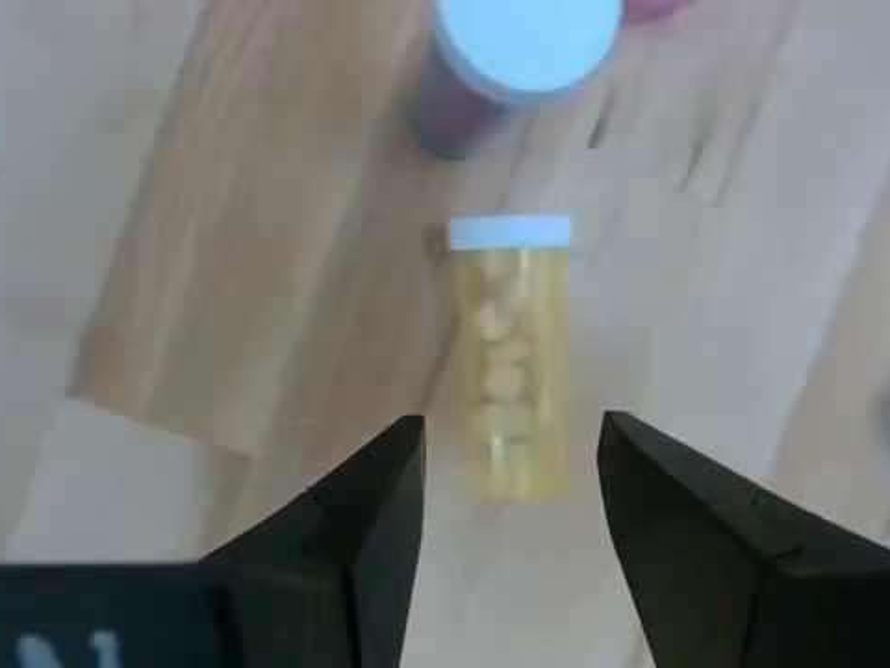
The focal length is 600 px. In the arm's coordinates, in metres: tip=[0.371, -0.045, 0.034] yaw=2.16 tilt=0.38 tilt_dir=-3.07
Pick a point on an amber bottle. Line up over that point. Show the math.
Amber bottle: pixel (507, 359)
Spot straight below the gripper: (476, 409)
Error right in the picture ≈ 0.007 m
Error up in the picture ≈ 0.012 m
Picture right, in the arm's axes = (cos(yaw), sin(yaw)) = (cos(2.16), sin(2.16)) = (-0.556, 0.831)
Picture up, in the arm's axes = (-sin(yaw), cos(yaw)) = (-0.831, -0.556)
Move = error right × picture right + error up × picture up = 0.007 × (-0.556, 0.831) + 0.012 × (-0.831, -0.556) = (-0.014, -0.001) m
Goal = tip + move = (0.371, -0.045) + (-0.014, -0.001) = (0.357, -0.046) m
Length of the move = √((-0.014)² + (-0.001)²) = 0.014 m
Lined up already (within 0.02 m)? 0.014 < 0.02, so yes
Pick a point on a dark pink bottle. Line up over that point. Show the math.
Dark pink bottle: pixel (507, 58)
Spot straight below the gripper: (476, 409)
Error right in the picture ≈ -0.009 m, after correcting for the viewing angle (in raw pixels, the point is right of the landing spot)
Error up in the picture ≈ 0.057 m
Picture right, in the arm's axes = (cos(yaw), sin(yaw)) = (cos(2.16), sin(2.16)) = (-0.556, 0.831)
Picture up, in the arm's axes = (-sin(yaw), cos(yaw)) = (-0.831, -0.556)
Move = error right × picture right + error up × picture up = -0.009 × (-0.556, 0.831) + 0.057 × (-0.831, -0.556) = (-0.042, -0.039) m
Goal = tip + move = (0.371, -0.045) + (-0.042, -0.039) = (0.329, -0.084) m
Length of the move = √((-0.042)² + (-0.039)²) = 0.057 m
Lined up already (within 0.02 m)? 0.057 ≥ 0.02, so no
